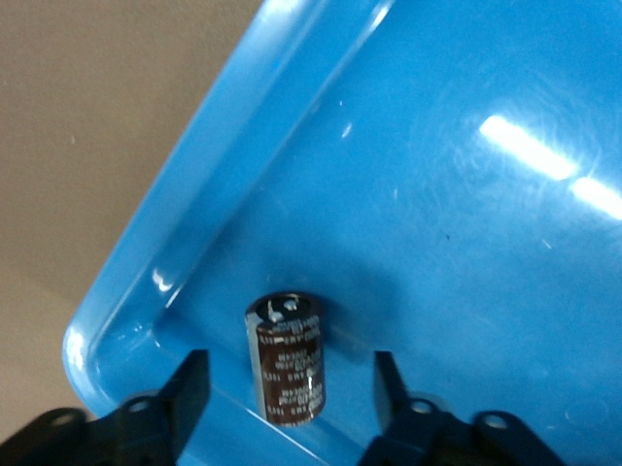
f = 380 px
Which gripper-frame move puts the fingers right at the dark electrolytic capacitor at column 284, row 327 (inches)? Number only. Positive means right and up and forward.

0.0, 1.3, -1.1

